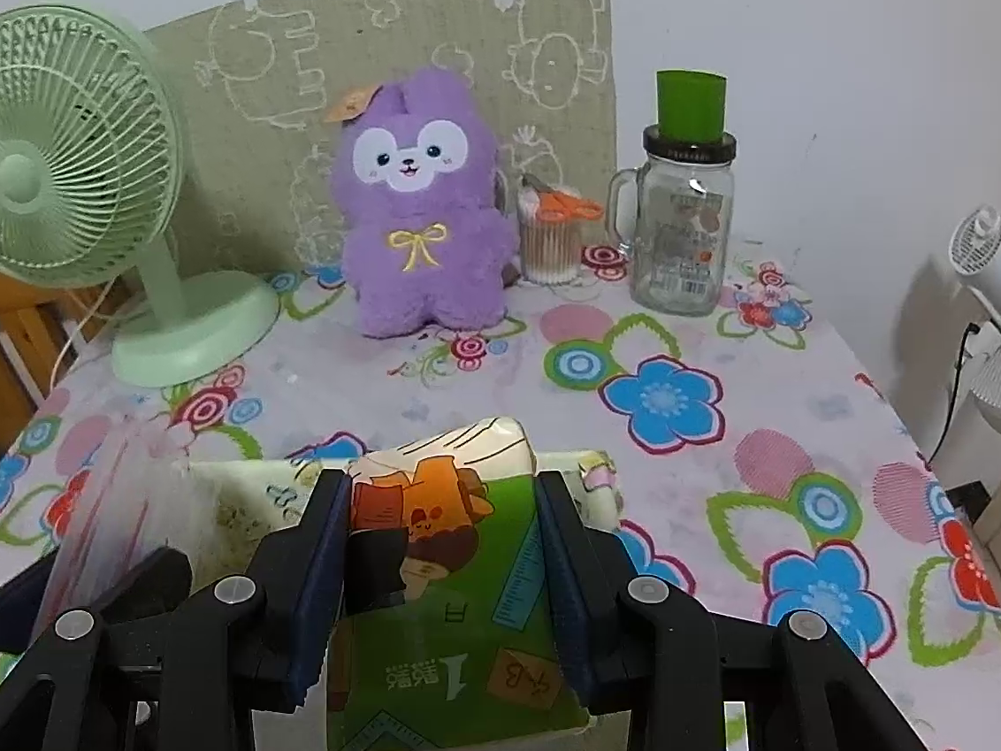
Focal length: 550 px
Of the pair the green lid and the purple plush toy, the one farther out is the purple plush toy.
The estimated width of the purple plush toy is 119 mm.
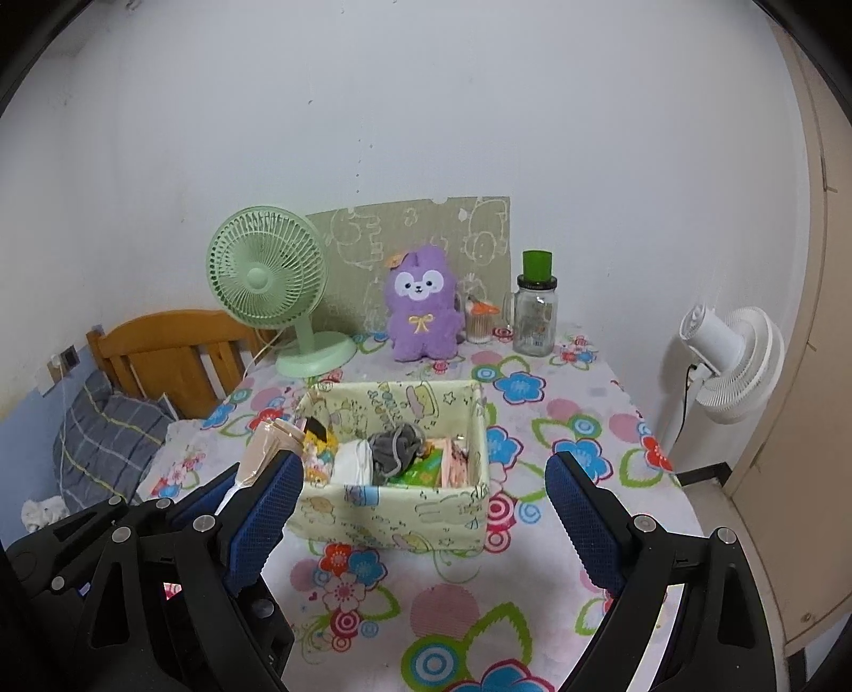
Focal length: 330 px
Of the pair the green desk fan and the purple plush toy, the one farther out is the purple plush toy.
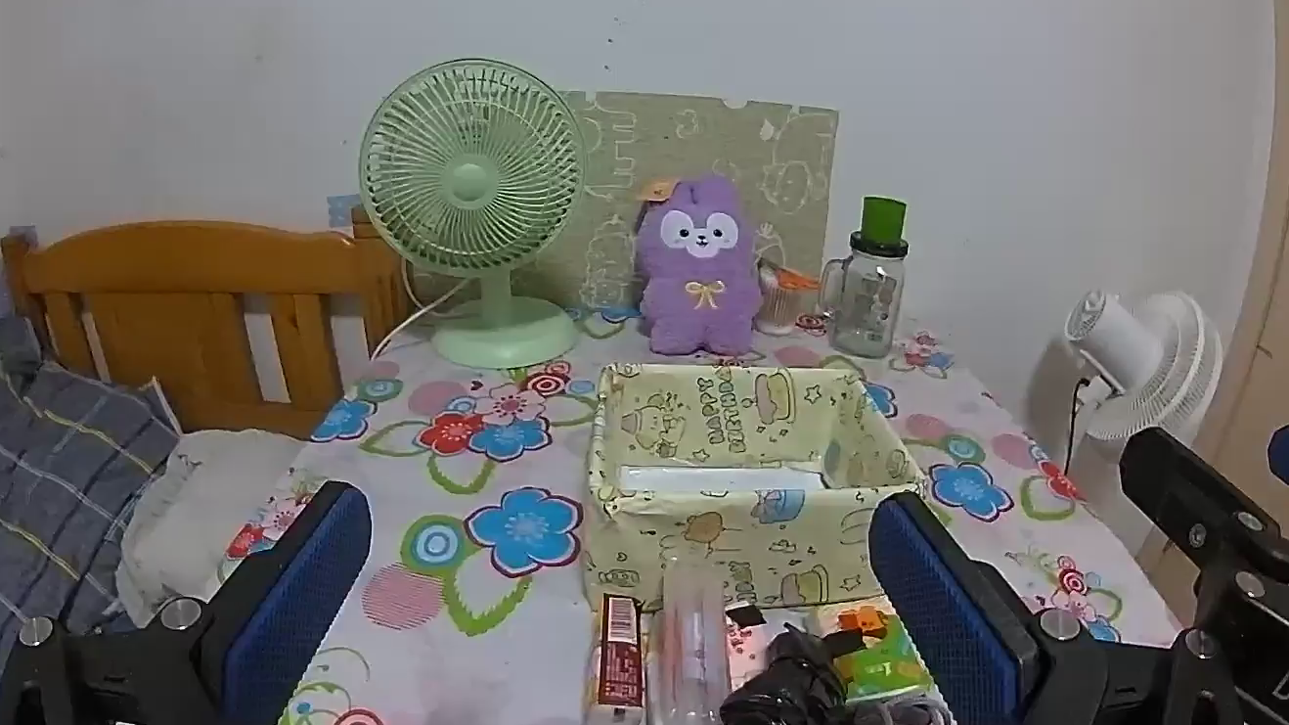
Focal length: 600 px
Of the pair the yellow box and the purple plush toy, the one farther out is the purple plush toy.
